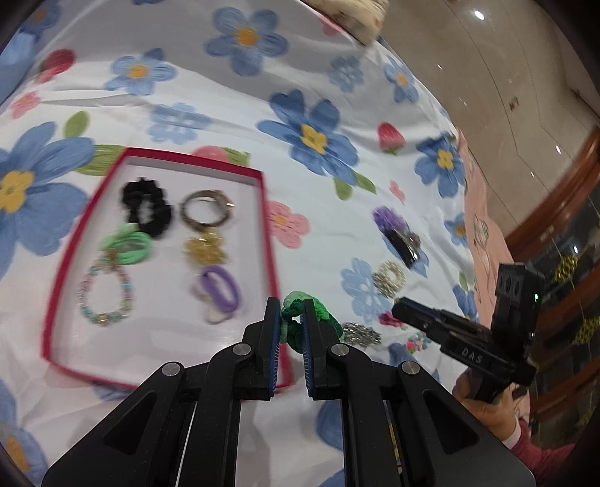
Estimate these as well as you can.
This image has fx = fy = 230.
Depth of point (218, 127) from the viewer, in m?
0.363 m

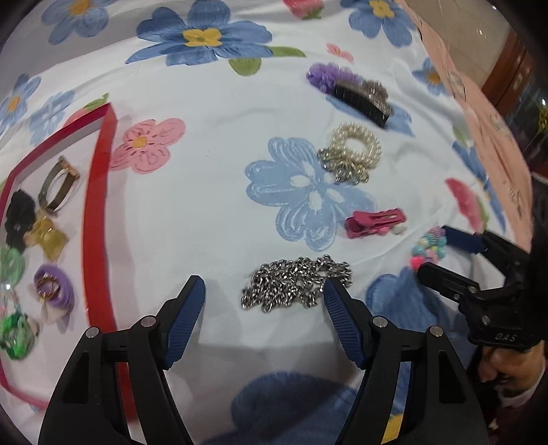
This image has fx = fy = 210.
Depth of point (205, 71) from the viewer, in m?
0.223 m

